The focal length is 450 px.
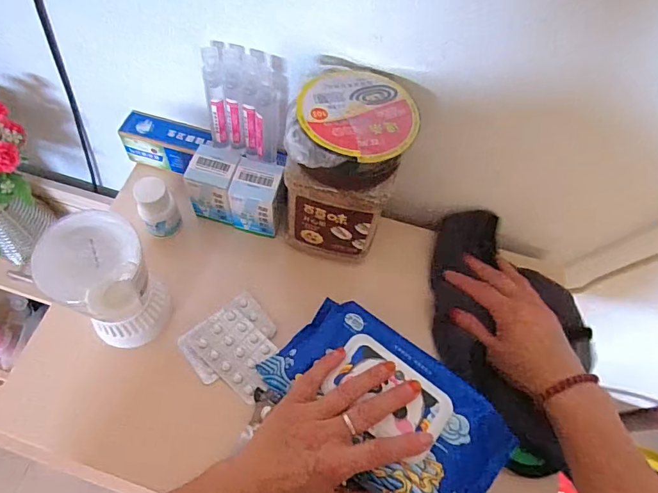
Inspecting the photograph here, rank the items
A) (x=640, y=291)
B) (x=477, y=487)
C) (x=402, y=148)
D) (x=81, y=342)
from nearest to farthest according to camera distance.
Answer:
1. (x=402, y=148)
2. (x=477, y=487)
3. (x=81, y=342)
4. (x=640, y=291)

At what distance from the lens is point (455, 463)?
34.8cm

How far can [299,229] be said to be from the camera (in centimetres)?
43.5

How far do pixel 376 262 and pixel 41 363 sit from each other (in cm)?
34.9

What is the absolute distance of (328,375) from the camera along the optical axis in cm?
36.6

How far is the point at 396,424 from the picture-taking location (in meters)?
0.354

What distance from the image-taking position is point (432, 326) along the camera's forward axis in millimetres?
451

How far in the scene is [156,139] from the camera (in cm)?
45.9

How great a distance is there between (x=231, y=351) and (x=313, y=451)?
0.127 m

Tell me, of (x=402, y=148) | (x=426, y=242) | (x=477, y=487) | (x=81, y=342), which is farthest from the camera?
(x=426, y=242)

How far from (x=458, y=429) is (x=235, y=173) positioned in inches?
11.48

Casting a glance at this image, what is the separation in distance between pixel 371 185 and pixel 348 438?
196mm

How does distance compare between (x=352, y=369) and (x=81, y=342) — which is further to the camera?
(x=81, y=342)

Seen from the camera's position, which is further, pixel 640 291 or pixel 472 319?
pixel 640 291

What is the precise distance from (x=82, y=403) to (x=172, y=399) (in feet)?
0.308

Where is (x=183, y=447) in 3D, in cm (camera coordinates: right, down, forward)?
(-16.0, 22.1, 47.5)

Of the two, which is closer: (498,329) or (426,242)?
(498,329)

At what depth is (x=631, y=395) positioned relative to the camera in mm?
799

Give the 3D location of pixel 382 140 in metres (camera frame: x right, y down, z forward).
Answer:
(0.037, -0.076, 0.324)

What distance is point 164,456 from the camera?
0.462 m

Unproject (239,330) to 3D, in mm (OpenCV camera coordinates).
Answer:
(-86, 80, 421)

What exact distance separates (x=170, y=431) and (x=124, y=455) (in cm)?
5.1

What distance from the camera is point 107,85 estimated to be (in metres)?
0.456
